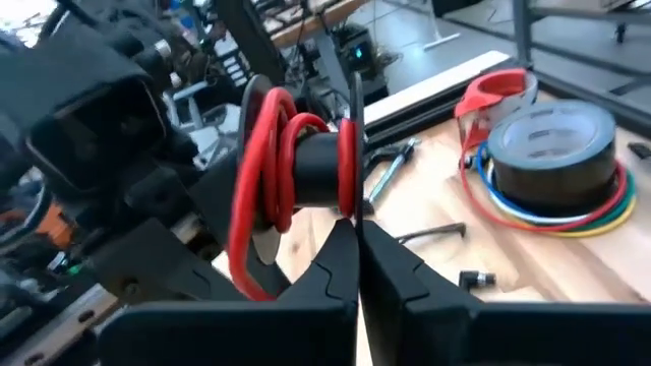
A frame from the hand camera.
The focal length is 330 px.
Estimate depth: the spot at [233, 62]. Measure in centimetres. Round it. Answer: 208 centimetres
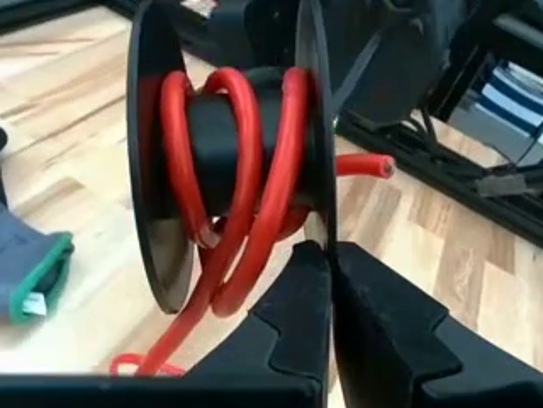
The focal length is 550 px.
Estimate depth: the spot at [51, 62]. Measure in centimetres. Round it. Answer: 55 centimetres
